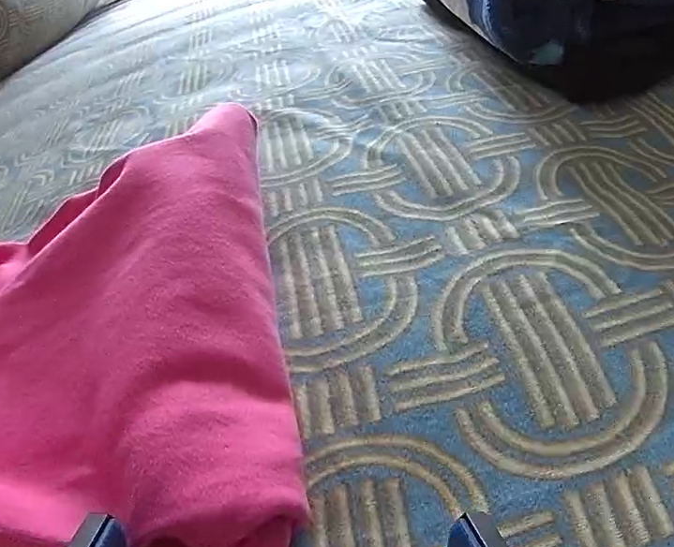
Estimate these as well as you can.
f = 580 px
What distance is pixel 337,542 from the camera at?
approx. 132 mm
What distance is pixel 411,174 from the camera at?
approx. 254 mm
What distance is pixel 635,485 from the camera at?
approx. 126 mm
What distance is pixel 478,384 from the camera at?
approx. 161 mm
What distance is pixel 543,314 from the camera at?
approx. 176 mm
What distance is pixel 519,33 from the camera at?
approx. 265 mm
